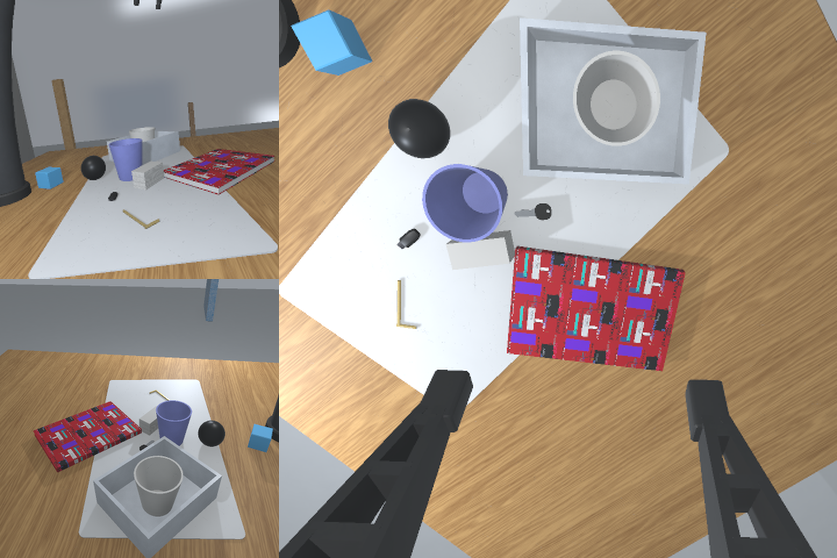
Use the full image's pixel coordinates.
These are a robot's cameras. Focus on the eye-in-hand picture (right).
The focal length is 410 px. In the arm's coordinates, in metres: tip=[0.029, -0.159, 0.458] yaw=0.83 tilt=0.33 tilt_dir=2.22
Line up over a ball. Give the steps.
Ball: pixel (418, 128)
Where the gripper would land: (591, 195)
Gap right in the picture ≈ -0.166 m
Gap up in the picture ≈ 0.065 m
Picture right, in the arm's axes = (cos(yaw), sin(yaw)) = (cos(0.83), sin(0.83)) = (0.675, 0.738)
Picture up, in the arm's axes = (-sin(yaw), cos(yaw)) = (-0.738, 0.675)
Move = gap right × picture right + gap up × picture up = -0.166 × (0.675, 0.738) + 0.065 × (-0.738, 0.675) = (-0.160, -0.079) m
Goal = tip + move = (0.029, -0.159) + (-0.160, -0.079) = (-0.131, -0.238) m
Length of the move = √((-0.160)² + (-0.079)²) = 0.178 m
Lined up before moving (within 0.02 m)? 0.178 ≥ 0.02, so no
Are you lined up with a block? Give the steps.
Block: pixel (482, 252)
Where the gripper would land: (591, 195)
Gap right in the picture ≈ -0.121 m
Gap up in the picture ≈ -0.062 m
Picture right, in the arm's axes = (cos(yaw), sin(yaw)) = (cos(0.83), sin(0.83)) = (0.675, 0.738)
Picture up, in the arm's axes = (-sin(yaw), cos(yaw)) = (-0.738, 0.675)
Move = gap right × picture right + gap up × picture up = -0.121 × (0.675, 0.738) + (-0.062) × (-0.738, 0.675) = (-0.036, -0.131) m
Goal = tip + move = (0.029, -0.159) + (-0.036, -0.131) = (-0.007, -0.290) m
Length of the move = √((-0.036)² + (-0.131)²) = 0.136 m
Lined up (within 0.02 m)? 0.136 ≥ 0.02, so no
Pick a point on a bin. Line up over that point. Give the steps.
Bin: pixel (558, 123)
Where the gripper would land: (591, 195)
Gap right in the picture ≈ -0.038 m
Gap up in the picture ≈ 0.075 m
Picture right, in the arm's axes = (cos(yaw), sin(yaw)) = (cos(0.83), sin(0.83)) = (0.675, 0.738)
Picture up, in the arm's axes = (-sin(yaw), cos(yaw)) = (-0.738, 0.675)
Move = gap right × picture right + gap up × picture up = -0.038 × (0.675, 0.738) + 0.075 × (-0.738, 0.675) = (-0.081, 0.023) m
Goal = tip + move = (0.029, -0.159) + (-0.081, 0.023) = (-0.052, -0.136) m
Length of the move = √((-0.081)² + 0.023²) = 0.084 m
Lined up before moving (within 0.02 m)? 0.084 ≥ 0.02, so no
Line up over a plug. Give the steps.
Plug: pixel (408, 239)
Where the gripper would land: (591, 195)
Gap right in the picture ≈ -0.211 m
Gap up in the picture ≈ -0.056 m
Picture right, in the arm's axes = (cos(yaw), sin(yaw)) = (cos(0.83), sin(0.83)) = (0.675, 0.738)
Picture up, in the arm's axes = (-sin(yaw), cos(yaw)) = (-0.738, 0.675)
Move = gap right × picture right + gap up × picture up = -0.211 × (0.675, 0.738) + (-0.056) × (-0.738, 0.675) = (-0.101, -0.194) m
Goal = tip + move = (0.029, -0.159) + (-0.101, -0.194) = (-0.072, -0.353) m
Length of the move = √((-0.101)² + (-0.194)²) = 0.219 m
Lined up before moving (within 0.02 m)? 0.219 ≥ 0.02, so no
